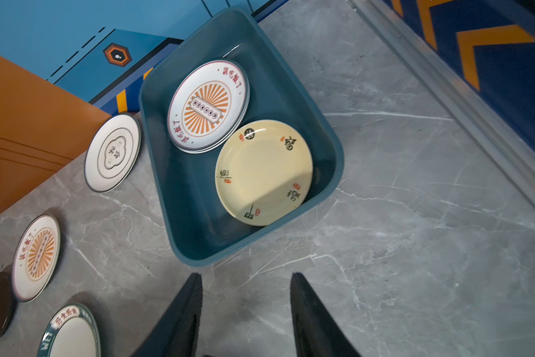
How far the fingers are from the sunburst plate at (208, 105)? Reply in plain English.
Straight-line range from the fingertips to the sunburst plate at (208, 105): 35.0 cm.

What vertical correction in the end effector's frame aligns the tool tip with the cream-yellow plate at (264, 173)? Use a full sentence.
For the arm to point straight at the cream-yellow plate at (264, 173), its up/down shift in the end effector's frame is 7.1 cm down.

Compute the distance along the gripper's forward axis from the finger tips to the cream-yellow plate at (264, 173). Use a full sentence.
Along the tool axis, the cream-yellow plate at (264, 173) sits beyond the tool tip by 22.7 cm.

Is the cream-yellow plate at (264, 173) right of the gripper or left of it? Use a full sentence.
For alignment with the cream-yellow plate at (264, 173), the direction of travel is right.

